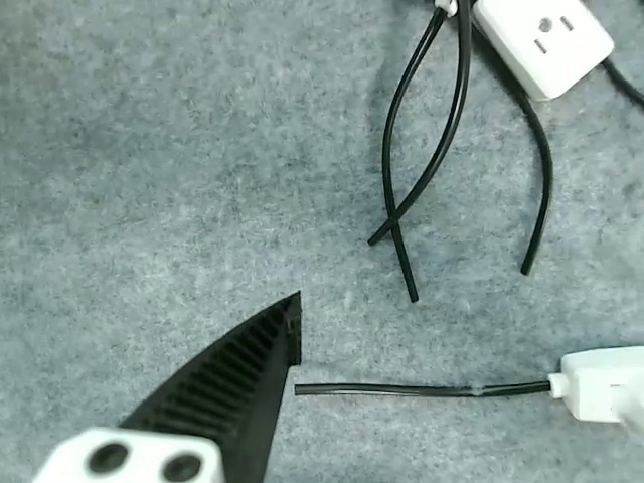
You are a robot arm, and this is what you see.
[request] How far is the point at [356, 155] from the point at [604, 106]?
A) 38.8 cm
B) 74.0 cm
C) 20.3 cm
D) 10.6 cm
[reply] D)
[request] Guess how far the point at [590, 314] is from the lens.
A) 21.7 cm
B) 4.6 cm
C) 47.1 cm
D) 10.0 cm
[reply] A)
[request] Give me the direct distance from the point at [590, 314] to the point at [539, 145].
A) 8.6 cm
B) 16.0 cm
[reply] A)
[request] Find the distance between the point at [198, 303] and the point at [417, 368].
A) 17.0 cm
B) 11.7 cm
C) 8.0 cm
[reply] B)
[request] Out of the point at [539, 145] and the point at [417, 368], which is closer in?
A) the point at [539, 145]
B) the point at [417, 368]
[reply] A)
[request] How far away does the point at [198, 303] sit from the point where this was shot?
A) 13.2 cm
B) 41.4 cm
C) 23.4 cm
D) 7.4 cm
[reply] C)
